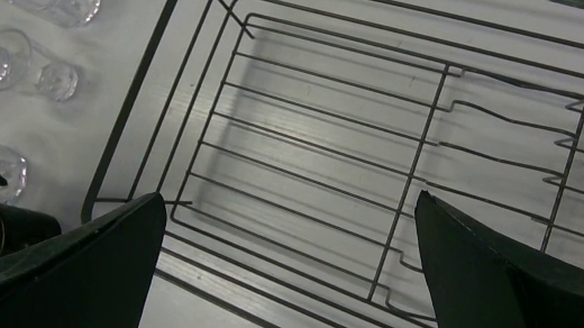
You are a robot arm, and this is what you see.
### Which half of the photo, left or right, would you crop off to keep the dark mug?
right

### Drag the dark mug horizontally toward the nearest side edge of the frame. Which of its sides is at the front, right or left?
left

